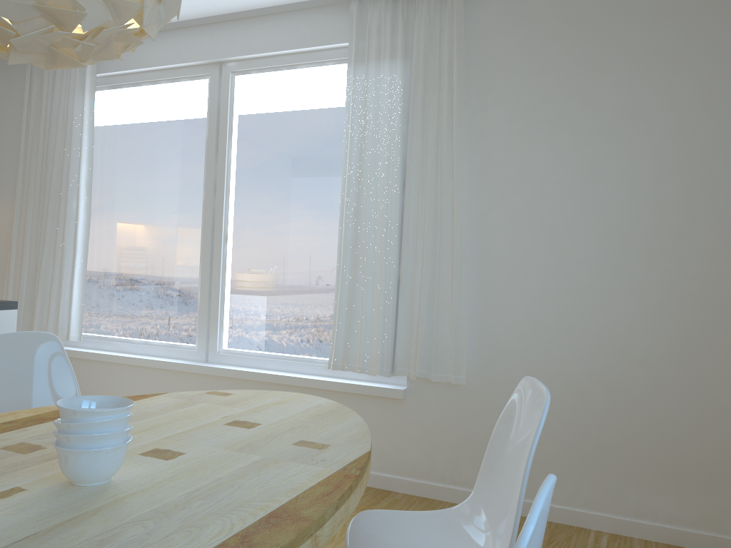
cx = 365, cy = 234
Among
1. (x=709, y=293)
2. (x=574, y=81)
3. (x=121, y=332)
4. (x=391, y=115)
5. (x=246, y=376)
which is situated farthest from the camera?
(x=121, y=332)

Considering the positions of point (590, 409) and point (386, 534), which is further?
point (590, 409)

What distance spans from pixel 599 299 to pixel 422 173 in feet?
3.52

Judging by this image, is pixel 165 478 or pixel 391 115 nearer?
pixel 165 478

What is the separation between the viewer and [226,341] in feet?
13.0

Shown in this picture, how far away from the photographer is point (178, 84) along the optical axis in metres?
4.25

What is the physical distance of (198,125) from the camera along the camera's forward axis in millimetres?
4154

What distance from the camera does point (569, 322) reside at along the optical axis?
3.04m

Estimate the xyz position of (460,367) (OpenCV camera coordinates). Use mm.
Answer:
(477, 665, 3160)

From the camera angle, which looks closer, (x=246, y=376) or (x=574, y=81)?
(x=574, y=81)

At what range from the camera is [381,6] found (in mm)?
3486

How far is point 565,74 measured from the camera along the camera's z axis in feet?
10.2

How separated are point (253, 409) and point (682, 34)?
252 centimetres

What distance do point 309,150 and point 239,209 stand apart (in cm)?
60

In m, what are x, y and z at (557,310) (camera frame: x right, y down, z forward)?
(0.93, 0.37, 3.07)

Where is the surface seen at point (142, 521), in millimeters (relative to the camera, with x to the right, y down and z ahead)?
(-389, 501, 1102)

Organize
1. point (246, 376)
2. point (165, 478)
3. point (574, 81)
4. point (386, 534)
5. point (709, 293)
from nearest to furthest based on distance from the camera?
point (165, 478) < point (386, 534) < point (709, 293) < point (574, 81) < point (246, 376)

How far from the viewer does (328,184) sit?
3732mm

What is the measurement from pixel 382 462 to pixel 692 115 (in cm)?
231

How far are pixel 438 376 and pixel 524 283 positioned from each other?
2.08 ft

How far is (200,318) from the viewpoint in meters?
4.01

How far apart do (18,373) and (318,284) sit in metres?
1.75

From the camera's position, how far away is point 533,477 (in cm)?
306
